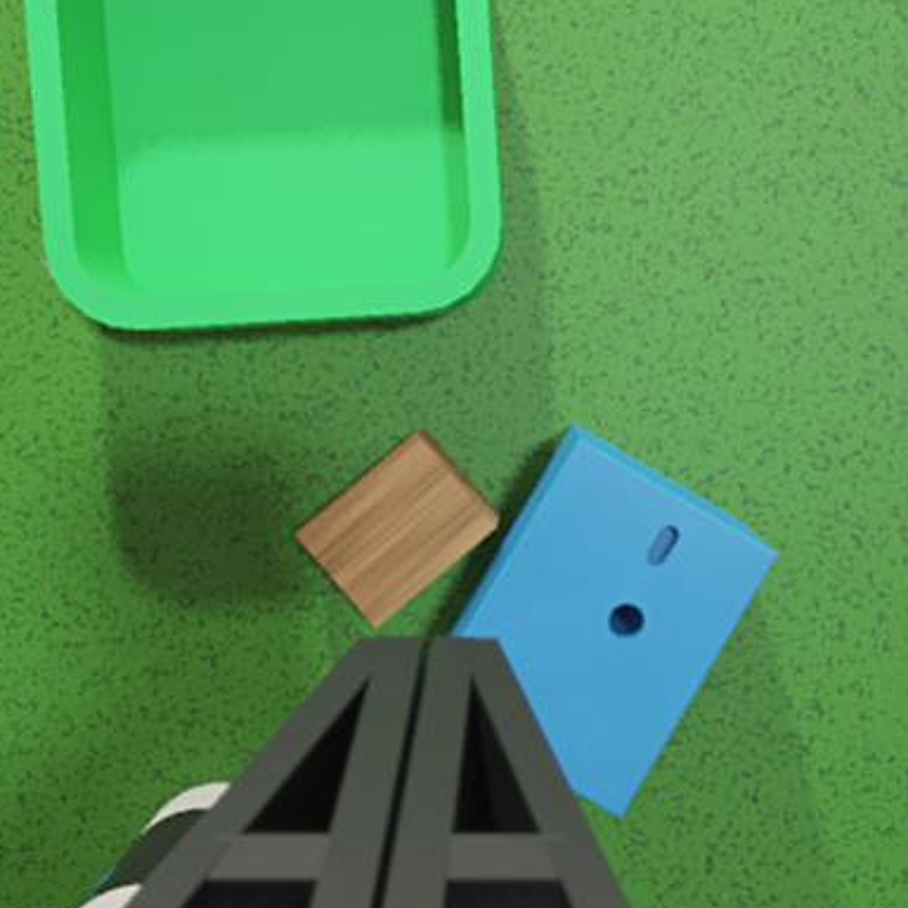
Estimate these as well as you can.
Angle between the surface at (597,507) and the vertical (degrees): 90°
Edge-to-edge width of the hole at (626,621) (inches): 0.3 in
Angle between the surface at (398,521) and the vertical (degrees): 90°
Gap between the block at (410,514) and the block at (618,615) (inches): 0.2 in
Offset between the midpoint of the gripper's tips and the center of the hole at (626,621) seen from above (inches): 1.5 in
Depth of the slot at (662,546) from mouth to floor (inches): 0.2 in
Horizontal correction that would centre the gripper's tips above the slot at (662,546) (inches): 1.4 in
